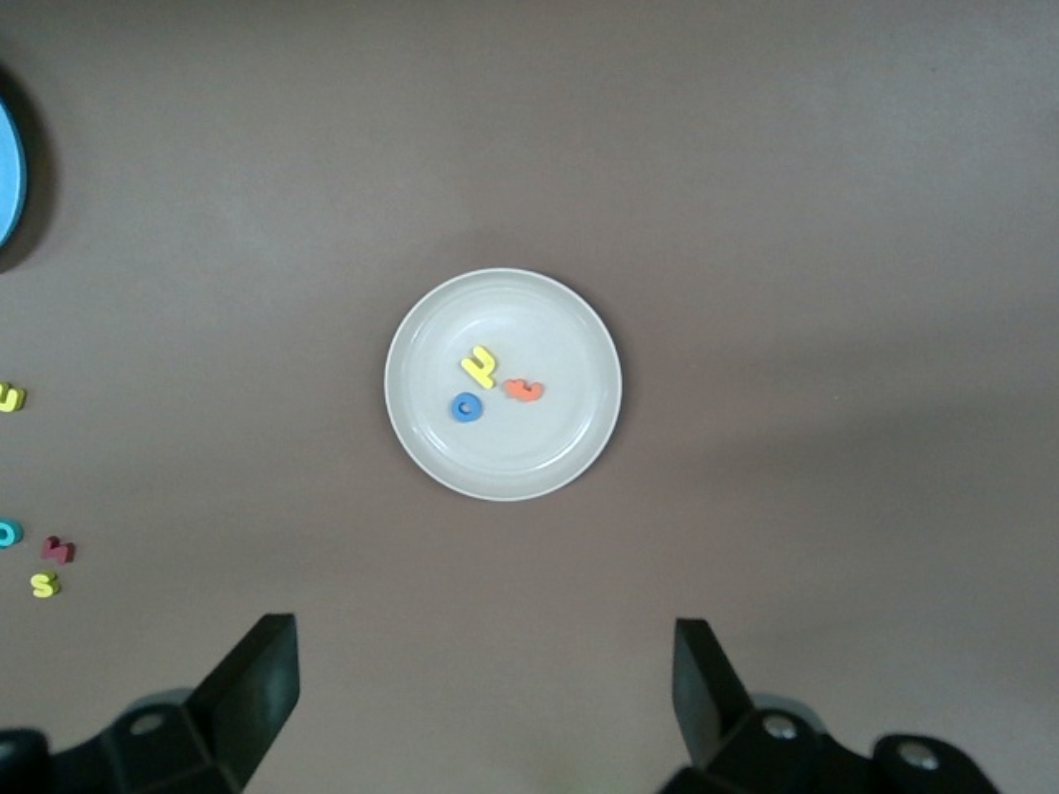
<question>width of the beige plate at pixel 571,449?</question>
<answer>It measures about 0.20 m.</answer>
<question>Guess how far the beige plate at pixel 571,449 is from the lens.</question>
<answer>Looks like 0.56 m.</answer>
